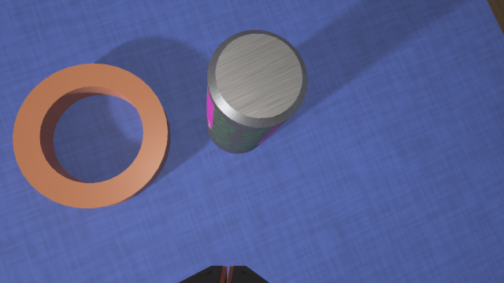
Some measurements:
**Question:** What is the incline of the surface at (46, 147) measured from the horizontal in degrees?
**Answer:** 90

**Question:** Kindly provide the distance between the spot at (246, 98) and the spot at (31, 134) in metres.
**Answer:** 0.19

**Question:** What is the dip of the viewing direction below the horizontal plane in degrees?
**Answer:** 79

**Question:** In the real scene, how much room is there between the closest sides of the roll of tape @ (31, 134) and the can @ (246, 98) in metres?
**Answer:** 0.03

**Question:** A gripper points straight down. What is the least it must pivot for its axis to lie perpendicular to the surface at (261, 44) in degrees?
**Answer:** 0

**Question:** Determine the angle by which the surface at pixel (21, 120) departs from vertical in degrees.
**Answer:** 90

